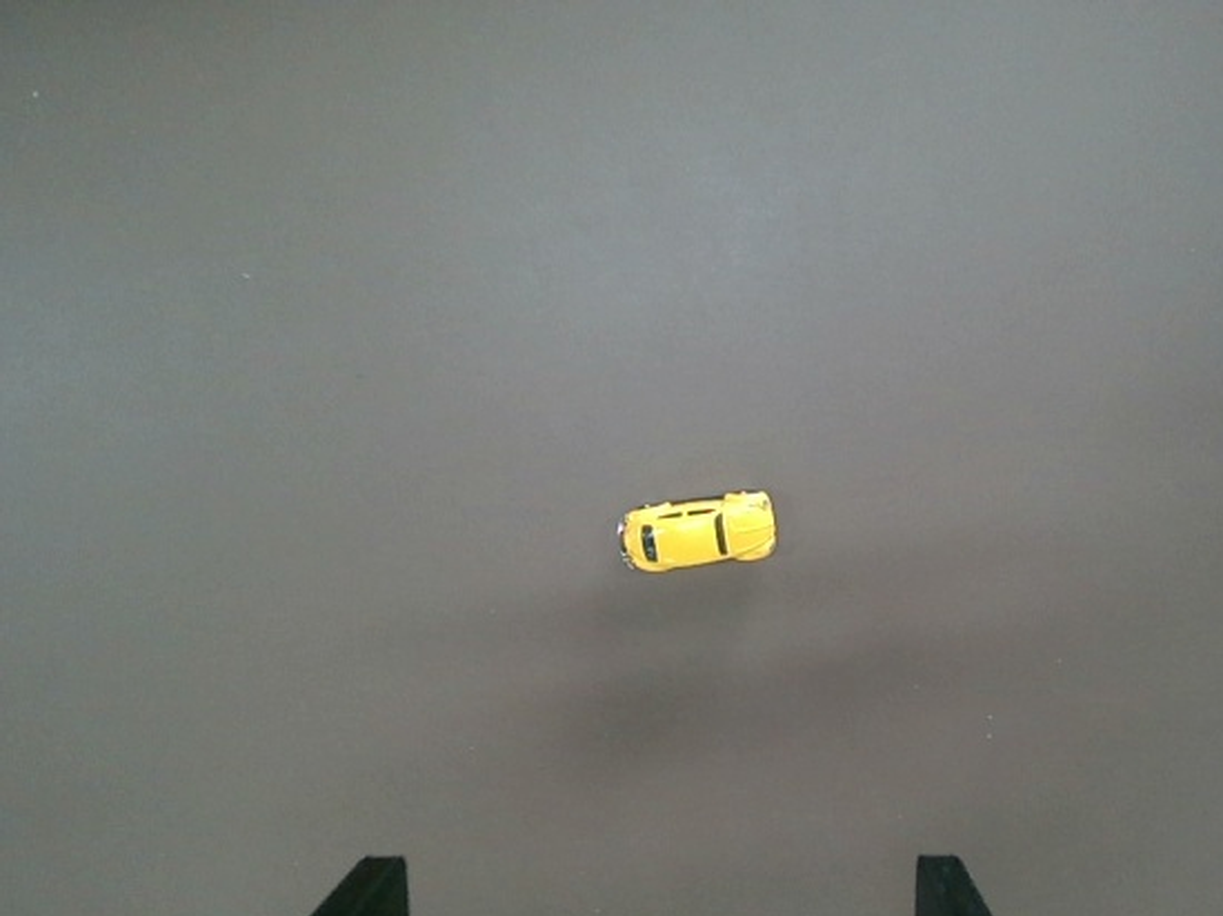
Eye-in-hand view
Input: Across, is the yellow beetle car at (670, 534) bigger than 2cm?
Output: Yep.
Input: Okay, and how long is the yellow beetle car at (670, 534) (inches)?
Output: Roughly 4.3in.
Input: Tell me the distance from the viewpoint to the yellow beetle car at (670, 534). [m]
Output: Roughly 0.589m.
